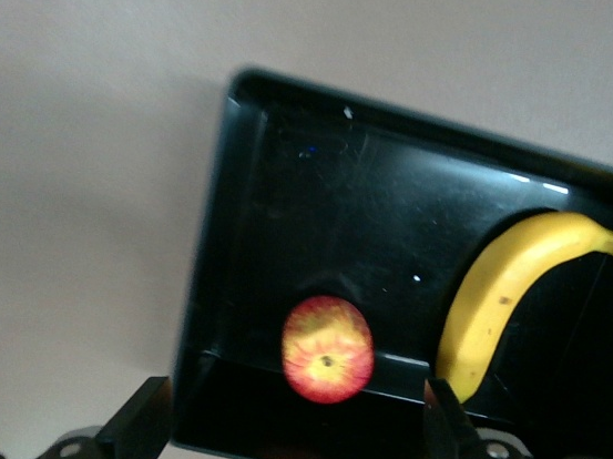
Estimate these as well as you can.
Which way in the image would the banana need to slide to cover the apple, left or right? left
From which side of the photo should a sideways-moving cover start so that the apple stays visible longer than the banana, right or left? right
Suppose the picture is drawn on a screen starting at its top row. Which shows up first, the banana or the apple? the banana
